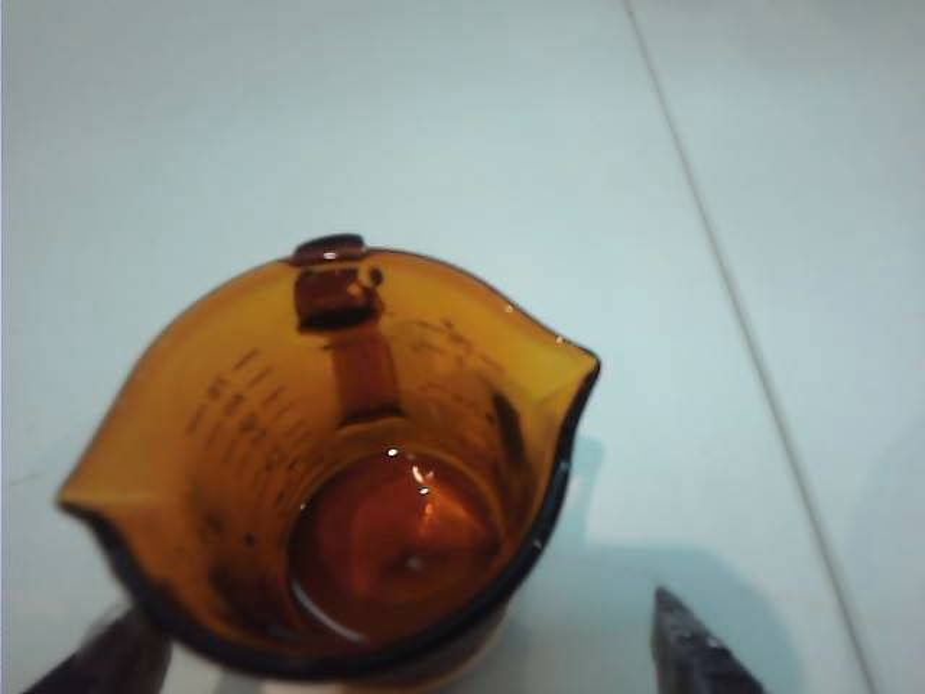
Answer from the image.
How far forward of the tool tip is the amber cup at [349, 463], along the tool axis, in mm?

46

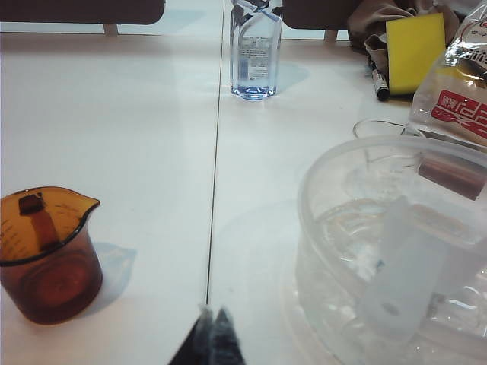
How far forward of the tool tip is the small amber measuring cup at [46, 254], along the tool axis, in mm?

61

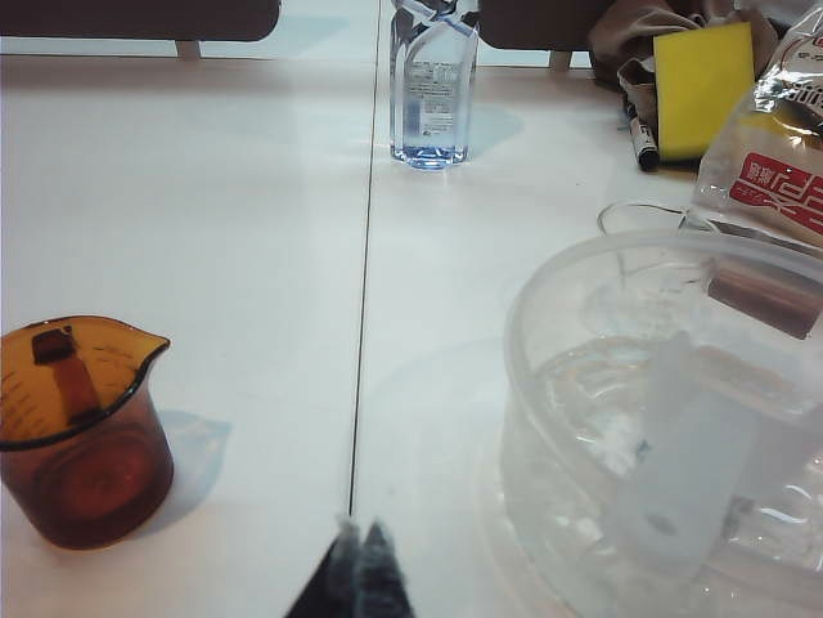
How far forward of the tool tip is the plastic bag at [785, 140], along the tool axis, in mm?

275

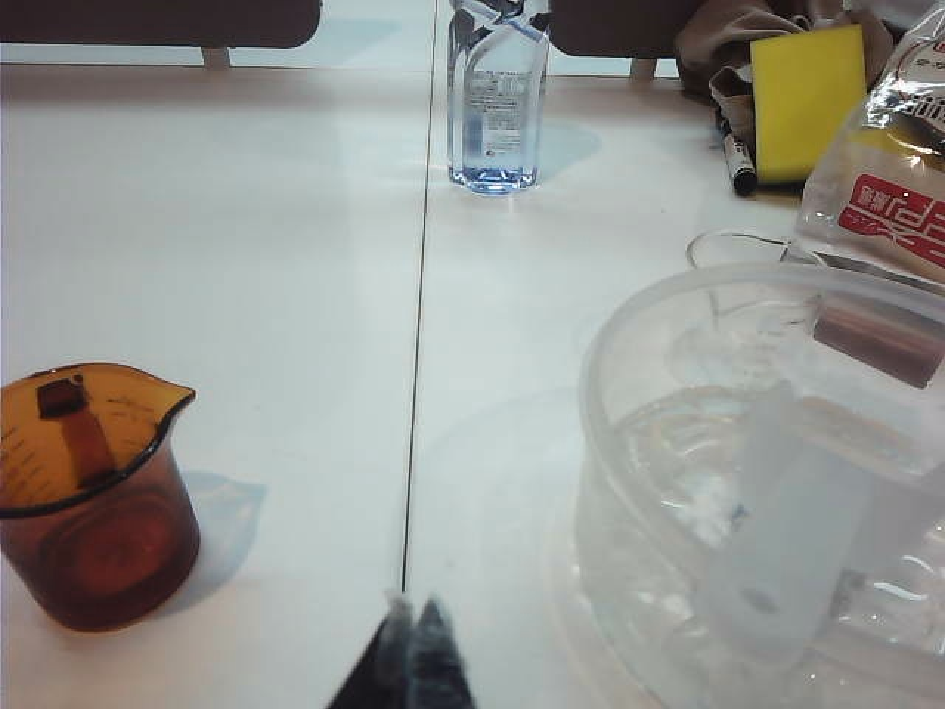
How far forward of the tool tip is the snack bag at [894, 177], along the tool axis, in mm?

271

